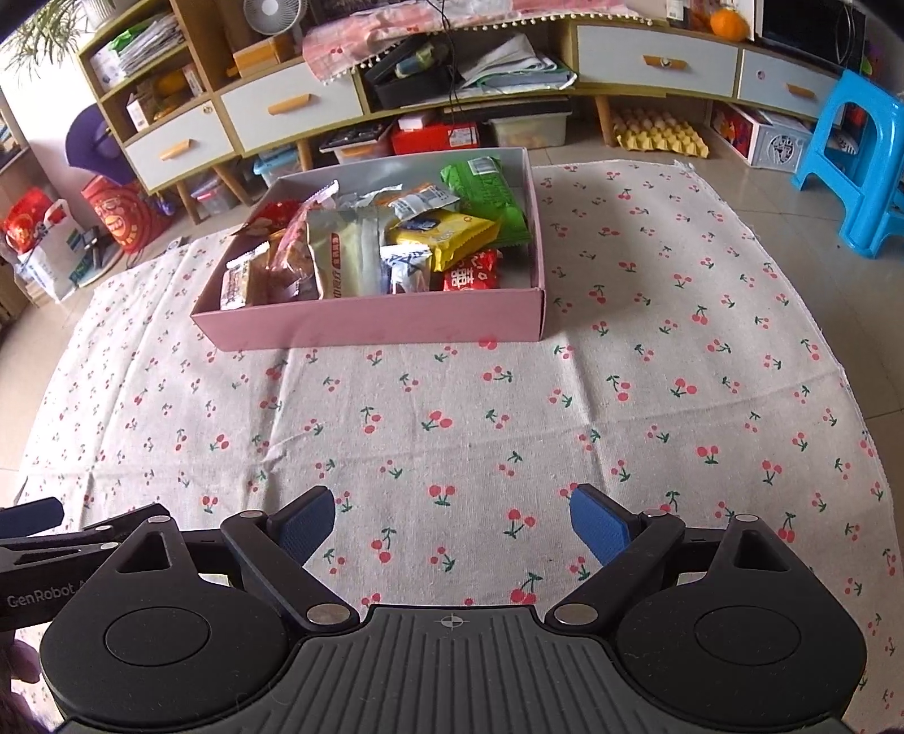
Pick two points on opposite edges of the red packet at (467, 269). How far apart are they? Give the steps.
Actual size ≈ 3.4 cm
Edges: (446, 271), (497, 268)
Size in pixels = √((497 − 446)² + (271 − 268)²) = 51 px
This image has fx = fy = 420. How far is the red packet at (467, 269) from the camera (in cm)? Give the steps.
Depth = focal length × actual size ÷ size in pixels = 420 × 3.4 ÷ 51 = 28.0 cm
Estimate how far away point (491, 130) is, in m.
0.999
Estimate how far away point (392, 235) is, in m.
0.279
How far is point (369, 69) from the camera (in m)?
0.795
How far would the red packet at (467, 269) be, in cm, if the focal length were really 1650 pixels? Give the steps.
Depth = focal length × actual size ÷ size in pixels = 1650 × 3.4 ÷ 51 = 110.0 cm
